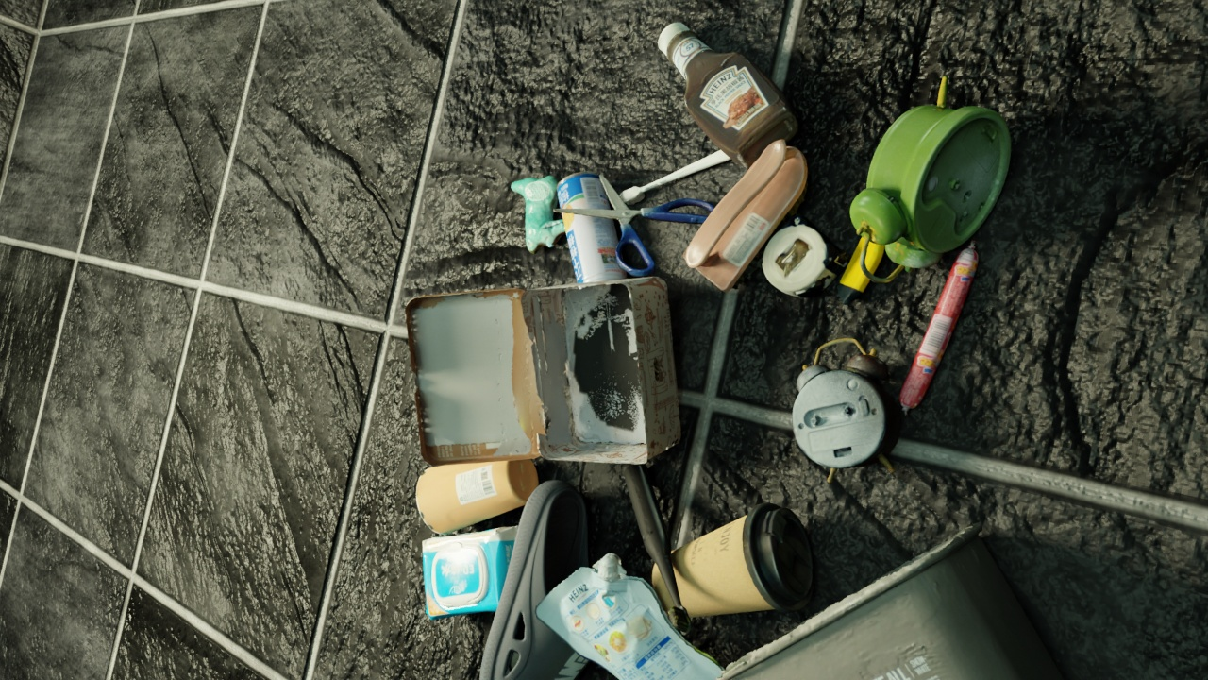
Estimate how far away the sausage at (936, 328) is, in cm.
72.3
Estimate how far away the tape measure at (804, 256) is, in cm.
79.9
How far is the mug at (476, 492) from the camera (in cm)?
96.8
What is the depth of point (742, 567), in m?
0.721
